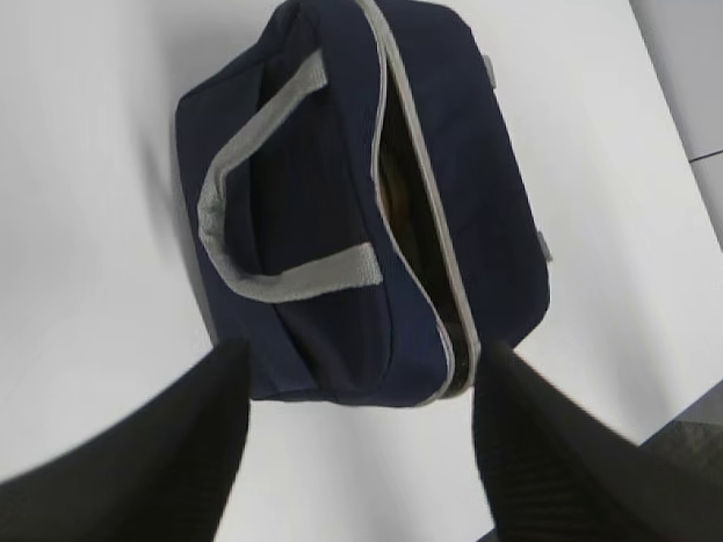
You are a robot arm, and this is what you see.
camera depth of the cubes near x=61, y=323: not in this picture
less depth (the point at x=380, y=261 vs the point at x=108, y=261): the point at x=380, y=261
